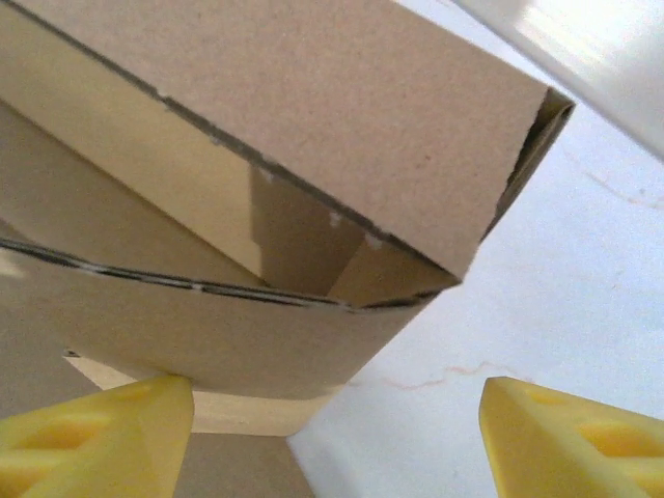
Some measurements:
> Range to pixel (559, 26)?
0.352 meters.
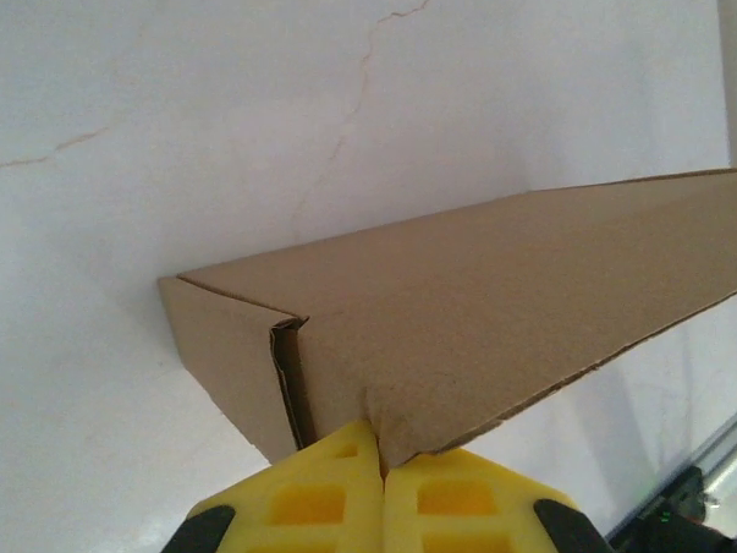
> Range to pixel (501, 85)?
0.358 meters.
